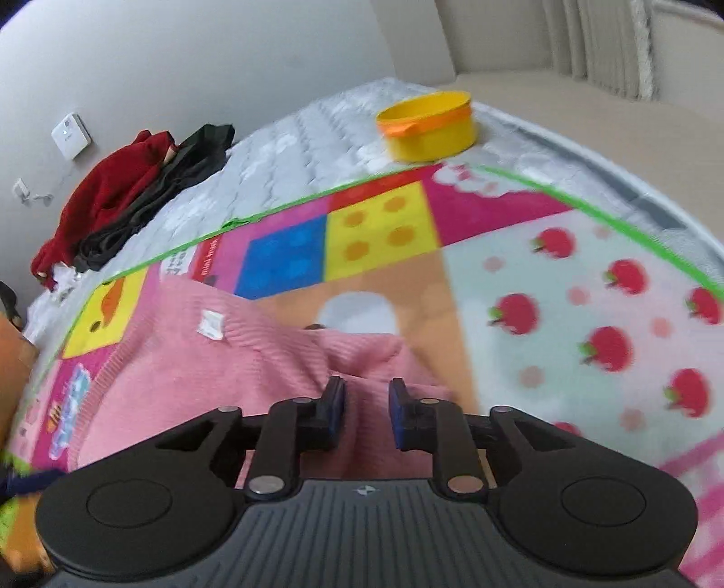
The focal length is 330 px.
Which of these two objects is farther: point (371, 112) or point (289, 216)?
point (371, 112)

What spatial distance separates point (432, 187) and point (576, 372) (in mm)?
227

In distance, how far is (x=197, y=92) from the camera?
38.48 inches

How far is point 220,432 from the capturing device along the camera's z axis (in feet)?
0.245

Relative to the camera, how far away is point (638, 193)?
25.0cm

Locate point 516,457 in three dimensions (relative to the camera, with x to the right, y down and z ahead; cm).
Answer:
(3.3, 3.3, 6.4)

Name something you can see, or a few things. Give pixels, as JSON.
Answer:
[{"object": "pink garment", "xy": [204, 371]}]

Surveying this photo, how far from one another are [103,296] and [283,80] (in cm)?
105.4

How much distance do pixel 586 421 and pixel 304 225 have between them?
0.319 metres

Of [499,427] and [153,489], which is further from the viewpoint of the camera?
[499,427]

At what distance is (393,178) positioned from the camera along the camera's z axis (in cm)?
35.8

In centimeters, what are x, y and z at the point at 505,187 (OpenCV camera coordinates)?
(12.8, -11.0, 27.7)

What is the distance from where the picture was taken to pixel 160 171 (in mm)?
691

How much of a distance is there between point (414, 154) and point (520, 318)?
0.274m

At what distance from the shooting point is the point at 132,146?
2.125 feet

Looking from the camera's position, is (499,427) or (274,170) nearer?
(499,427)

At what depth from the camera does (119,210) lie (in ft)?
2.170

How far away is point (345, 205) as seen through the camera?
1.158ft
